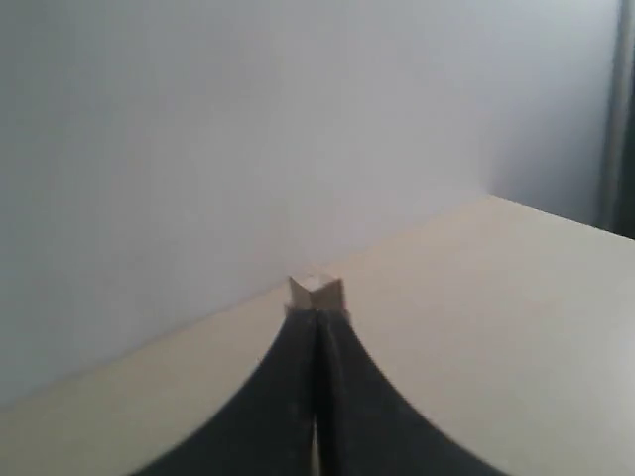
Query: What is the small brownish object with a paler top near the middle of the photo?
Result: It looks like a small block or box.
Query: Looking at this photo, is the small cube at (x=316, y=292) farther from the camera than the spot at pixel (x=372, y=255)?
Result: No
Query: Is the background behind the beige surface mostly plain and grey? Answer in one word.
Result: Yes
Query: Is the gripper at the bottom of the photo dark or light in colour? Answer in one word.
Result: Dark
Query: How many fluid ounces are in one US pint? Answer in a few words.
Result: 16 fluid ounces
